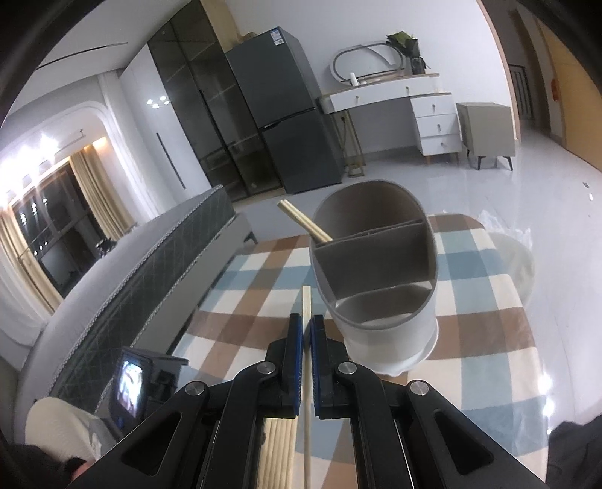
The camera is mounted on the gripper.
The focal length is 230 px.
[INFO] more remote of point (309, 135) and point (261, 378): Point (309, 135).
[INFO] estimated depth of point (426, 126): 1315 millimetres.
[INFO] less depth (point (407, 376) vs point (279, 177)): Point (407, 376).
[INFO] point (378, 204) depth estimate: 215 millimetres.
